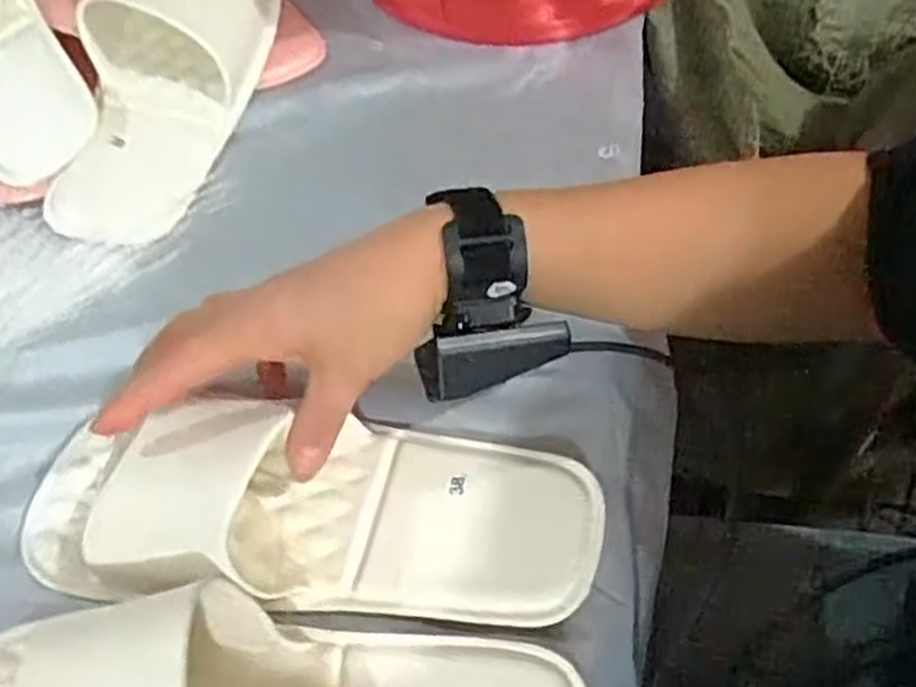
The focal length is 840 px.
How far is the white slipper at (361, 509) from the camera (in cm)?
38.8
